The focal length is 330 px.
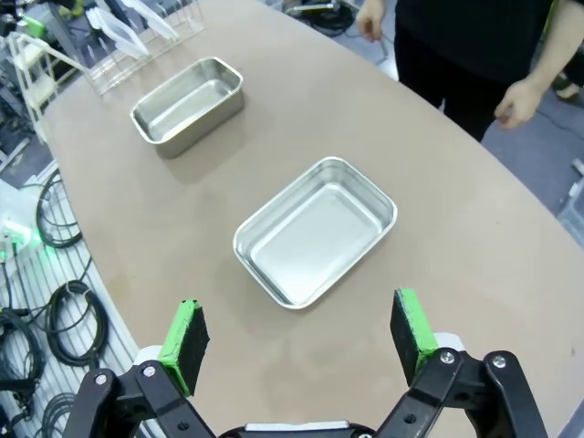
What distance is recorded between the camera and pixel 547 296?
36.5cm

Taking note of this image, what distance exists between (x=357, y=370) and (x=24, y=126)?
8.727ft

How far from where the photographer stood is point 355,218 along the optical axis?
17.41 inches

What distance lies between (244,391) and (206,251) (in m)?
0.196

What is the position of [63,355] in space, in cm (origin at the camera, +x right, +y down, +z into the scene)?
(-47.2, 26.6, 52.6)

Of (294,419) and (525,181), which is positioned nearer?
(294,419)

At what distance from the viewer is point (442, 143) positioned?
473mm

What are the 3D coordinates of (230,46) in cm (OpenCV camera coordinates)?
(-13.1, -37.6, 61.7)

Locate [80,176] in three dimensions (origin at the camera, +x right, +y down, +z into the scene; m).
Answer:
(-0.402, -0.094, 0.533)

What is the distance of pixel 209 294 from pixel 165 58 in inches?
21.10

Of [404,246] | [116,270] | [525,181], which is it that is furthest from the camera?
[525,181]

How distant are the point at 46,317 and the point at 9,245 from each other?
0.217m

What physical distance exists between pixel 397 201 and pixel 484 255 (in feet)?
0.482

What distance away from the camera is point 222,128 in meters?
0.529

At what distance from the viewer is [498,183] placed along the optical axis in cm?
43.7

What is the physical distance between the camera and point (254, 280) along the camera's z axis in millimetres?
425

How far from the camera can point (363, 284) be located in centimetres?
40.8

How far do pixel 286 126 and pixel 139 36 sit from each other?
0.537m

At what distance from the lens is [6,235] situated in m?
0.581

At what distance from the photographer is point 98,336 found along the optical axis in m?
0.541

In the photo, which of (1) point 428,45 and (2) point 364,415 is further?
(1) point 428,45

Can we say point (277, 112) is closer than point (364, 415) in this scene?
No

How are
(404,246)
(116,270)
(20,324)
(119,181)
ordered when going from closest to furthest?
1. (404,246)
2. (116,270)
3. (119,181)
4. (20,324)
